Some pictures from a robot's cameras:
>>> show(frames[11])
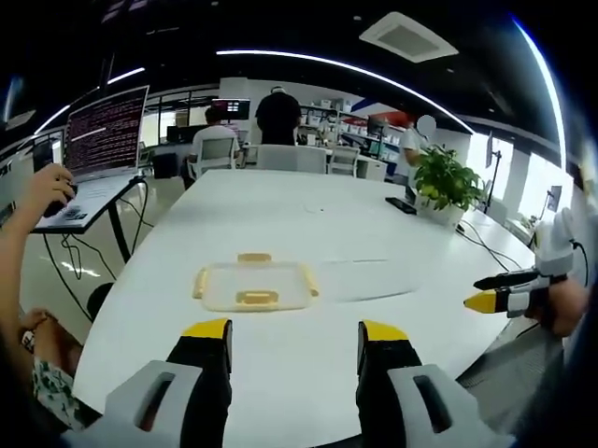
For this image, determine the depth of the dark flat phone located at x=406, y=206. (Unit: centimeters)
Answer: That's 80.3 centimetres.
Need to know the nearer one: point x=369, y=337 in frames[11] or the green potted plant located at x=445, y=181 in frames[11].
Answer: Point x=369, y=337 in frames[11], by the look of it.
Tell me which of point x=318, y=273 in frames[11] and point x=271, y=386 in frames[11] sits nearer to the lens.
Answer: Point x=271, y=386 in frames[11] is nearer.
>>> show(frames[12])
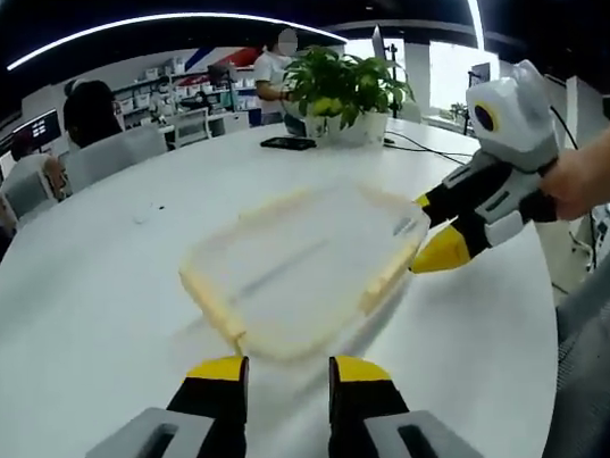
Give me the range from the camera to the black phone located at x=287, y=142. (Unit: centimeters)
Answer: 69.7 centimetres or so.
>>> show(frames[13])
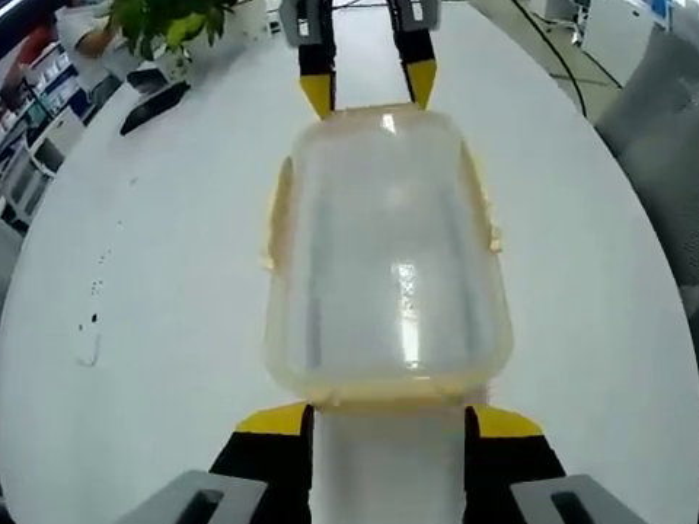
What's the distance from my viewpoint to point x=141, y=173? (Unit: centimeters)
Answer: Somewhere near 36.4 centimetres.
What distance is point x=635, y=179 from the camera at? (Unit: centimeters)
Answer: It's roughly 22.5 centimetres from the lens.
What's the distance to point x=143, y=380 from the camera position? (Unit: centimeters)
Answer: Around 21.3 centimetres.
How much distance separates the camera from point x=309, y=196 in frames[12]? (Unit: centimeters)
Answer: Its depth is about 21.1 centimetres.
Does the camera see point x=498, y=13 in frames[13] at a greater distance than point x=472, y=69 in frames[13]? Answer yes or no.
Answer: yes
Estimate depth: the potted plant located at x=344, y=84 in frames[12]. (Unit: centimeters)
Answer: Around 58.3 centimetres.
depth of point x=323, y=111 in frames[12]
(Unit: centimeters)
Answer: Maybe 59.8 centimetres.
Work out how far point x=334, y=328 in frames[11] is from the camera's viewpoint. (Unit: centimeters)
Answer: The depth is 25.9 centimetres.
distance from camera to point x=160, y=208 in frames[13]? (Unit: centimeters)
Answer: It's 30.9 centimetres away.
